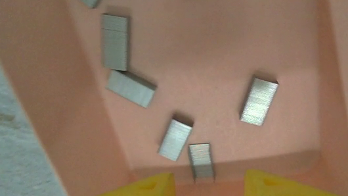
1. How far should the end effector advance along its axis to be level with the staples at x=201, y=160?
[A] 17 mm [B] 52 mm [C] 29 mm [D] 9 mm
[B] 52 mm
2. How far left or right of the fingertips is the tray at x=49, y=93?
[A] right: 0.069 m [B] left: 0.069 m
[B] left: 0.069 m
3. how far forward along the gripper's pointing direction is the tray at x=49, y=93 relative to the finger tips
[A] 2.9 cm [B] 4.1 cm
[A] 2.9 cm
